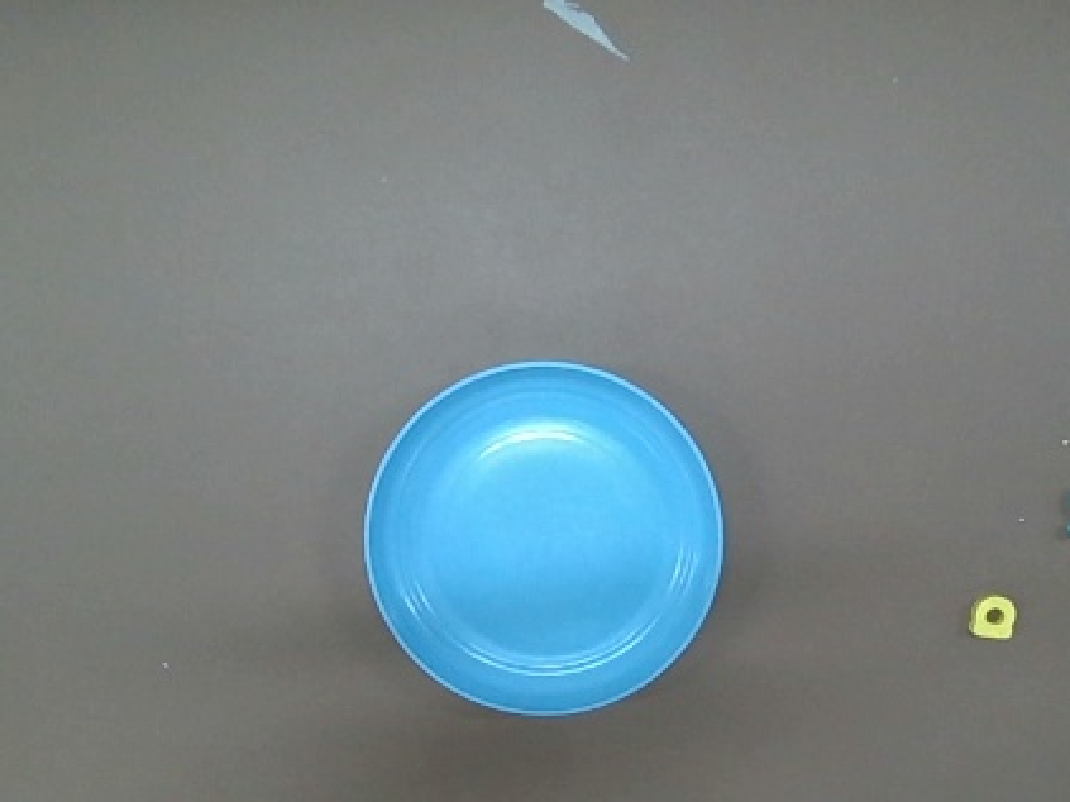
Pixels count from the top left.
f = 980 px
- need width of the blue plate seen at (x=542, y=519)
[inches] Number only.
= 7.8
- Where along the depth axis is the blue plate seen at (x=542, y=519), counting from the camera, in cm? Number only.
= 55.7
